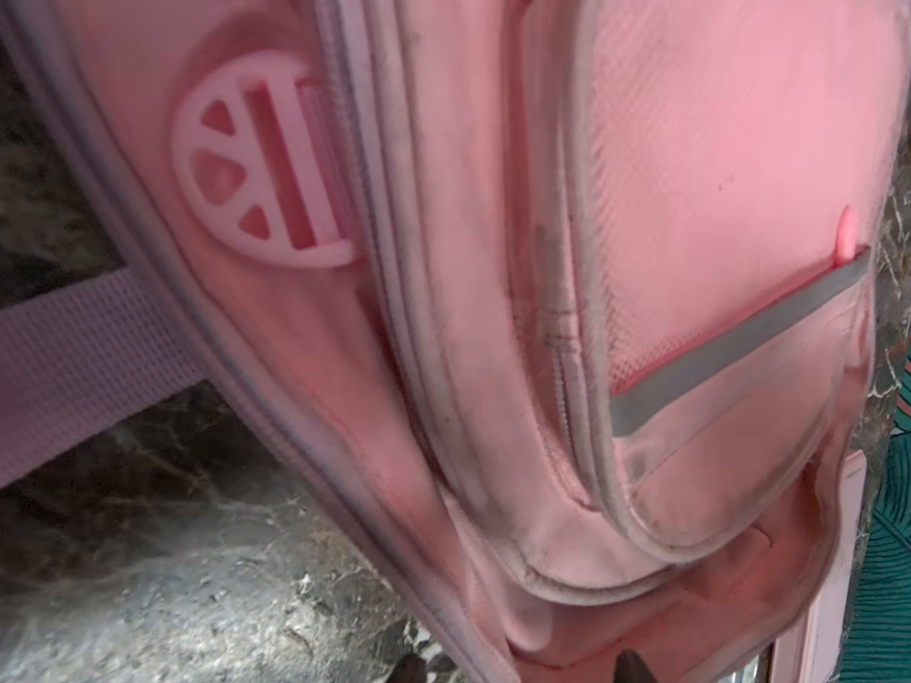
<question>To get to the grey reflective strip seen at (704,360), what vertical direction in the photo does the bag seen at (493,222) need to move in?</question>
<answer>down</answer>
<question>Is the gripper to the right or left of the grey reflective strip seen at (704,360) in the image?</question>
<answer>left</answer>
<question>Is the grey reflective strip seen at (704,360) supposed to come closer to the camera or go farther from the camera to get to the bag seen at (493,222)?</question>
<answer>closer</answer>
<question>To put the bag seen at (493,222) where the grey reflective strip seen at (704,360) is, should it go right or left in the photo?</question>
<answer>right</answer>
